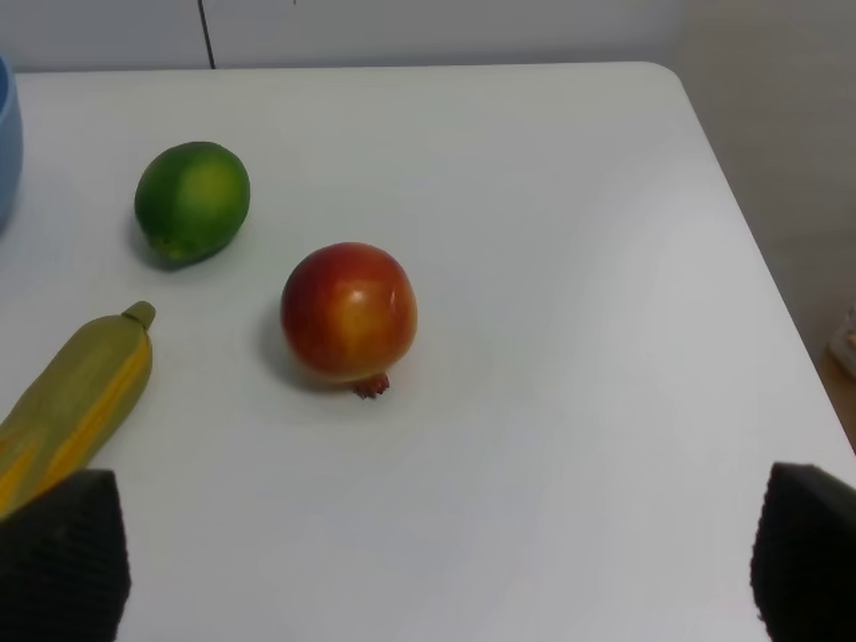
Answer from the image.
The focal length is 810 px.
[request] From fingertips to the apple-like fruit @ (349,310), what's the distance (inches)? No need to be exact. Tell me briefly.
[reply] The gap from the gripper tips to the apple-like fruit @ (349,310) is around 12 inches.
